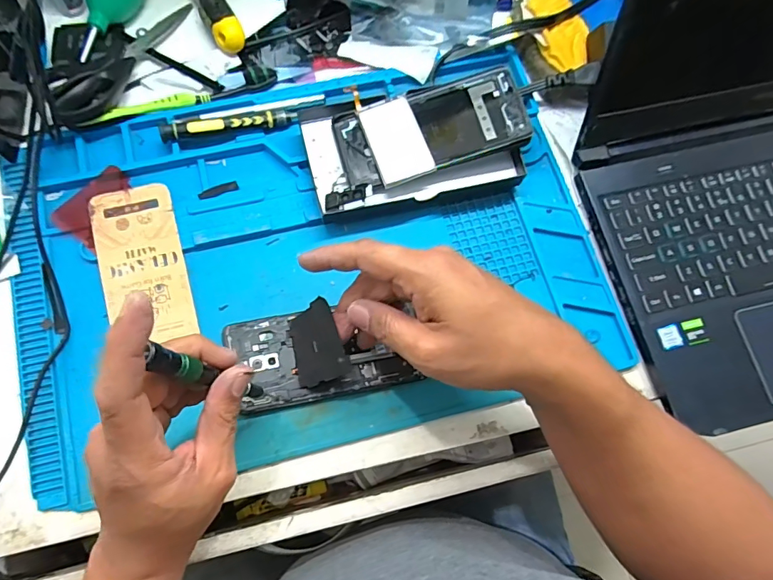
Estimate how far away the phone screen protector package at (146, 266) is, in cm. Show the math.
Opposite edges: (128, 188), (161, 343)
Actual size parallel to the image plane ≈ 13.1 cm
Size in the image = sqrt((161 - 128)^2 + (343 - 188)^2) = 158 px
Focal length ≈ 450 px
Distance from the camera = focal length * actual size / size in the image = 450 * 13.1 / 158 = 37.3 cm
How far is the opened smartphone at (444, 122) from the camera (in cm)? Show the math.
Opposite edges: (340, 159), (523, 101)
Actual size parallel to the image plane ≈ 16.4 cm
Size in the image = sqrt((523 - 340)^2 + (159 - 101)^2) = 192 px
Distance from the camera = focal length * actual size / size in the image = 450 * 16.4 / 192 = 38.4 cm
